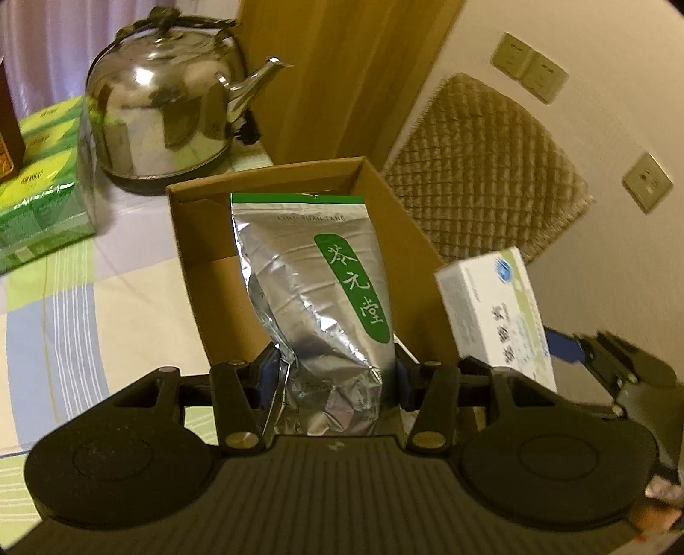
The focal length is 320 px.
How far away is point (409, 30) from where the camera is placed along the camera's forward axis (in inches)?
21.26

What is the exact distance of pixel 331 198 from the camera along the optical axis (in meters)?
0.173

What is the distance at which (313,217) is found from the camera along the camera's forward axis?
15.7 centimetres

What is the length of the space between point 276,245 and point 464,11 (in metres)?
0.789

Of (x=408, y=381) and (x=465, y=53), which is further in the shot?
(x=465, y=53)

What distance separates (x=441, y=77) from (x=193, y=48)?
1.989ft

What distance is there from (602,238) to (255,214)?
0.658 meters

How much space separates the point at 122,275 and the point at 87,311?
0.204 ft

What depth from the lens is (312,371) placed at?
119 mm

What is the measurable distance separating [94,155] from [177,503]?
54.6 centimetres

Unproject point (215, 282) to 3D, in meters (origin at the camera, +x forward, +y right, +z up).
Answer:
(0.348, -0.139, -0.012)

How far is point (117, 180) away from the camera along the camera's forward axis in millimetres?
356

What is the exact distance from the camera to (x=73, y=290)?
11.20 inches

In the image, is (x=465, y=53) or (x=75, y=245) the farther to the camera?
(x=465, y=53)

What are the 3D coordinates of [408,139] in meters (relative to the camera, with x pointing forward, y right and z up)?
(0.735, 0.180, 0.332)

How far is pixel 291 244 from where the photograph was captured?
140 mm

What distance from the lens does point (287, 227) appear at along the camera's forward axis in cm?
14.6

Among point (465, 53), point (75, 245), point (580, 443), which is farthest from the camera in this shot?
point (465, 53)

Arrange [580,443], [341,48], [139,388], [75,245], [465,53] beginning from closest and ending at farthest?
1. [580,443]
2. [139,388]
3. [75,245]
4. [341,48]
5. [465,53]

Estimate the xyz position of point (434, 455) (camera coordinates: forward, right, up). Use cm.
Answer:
(5.7, 2.1, -3.8)

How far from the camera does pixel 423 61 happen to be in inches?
25.19

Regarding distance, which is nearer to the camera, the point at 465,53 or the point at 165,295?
the point at 165,295

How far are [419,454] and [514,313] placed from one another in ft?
0.548
